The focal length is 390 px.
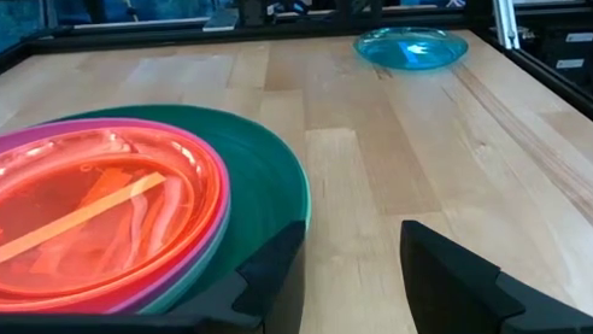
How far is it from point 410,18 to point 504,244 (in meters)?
0.491

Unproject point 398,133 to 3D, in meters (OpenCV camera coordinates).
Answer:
(0.098, -0.032, 0.369)

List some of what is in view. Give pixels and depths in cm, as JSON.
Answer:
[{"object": "translucent orange plate", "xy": [83, 218], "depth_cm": 23.2}, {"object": "teal plate", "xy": [411, 46], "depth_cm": 54.8}]

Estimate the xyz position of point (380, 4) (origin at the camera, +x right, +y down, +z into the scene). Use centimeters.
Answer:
(13.1, -25.3, 60.0)

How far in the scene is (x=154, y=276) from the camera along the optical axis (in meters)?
0.177

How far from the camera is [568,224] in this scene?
25.8 cm

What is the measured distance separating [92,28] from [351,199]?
0.619 m

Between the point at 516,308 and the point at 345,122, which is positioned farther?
the point at 345,122

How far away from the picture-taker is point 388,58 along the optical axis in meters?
0.522

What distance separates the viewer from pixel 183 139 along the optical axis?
0.270m

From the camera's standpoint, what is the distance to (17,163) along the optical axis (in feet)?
0.835

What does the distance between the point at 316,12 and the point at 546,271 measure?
1.870 ft

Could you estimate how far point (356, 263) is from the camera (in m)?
0.244

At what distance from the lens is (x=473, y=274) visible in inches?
2.80

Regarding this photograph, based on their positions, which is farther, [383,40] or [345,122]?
[383,40]

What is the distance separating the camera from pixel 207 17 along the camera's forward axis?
697 mm

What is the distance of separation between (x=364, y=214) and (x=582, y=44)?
0.584m

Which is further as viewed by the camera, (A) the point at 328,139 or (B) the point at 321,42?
(B) the point at 321,42
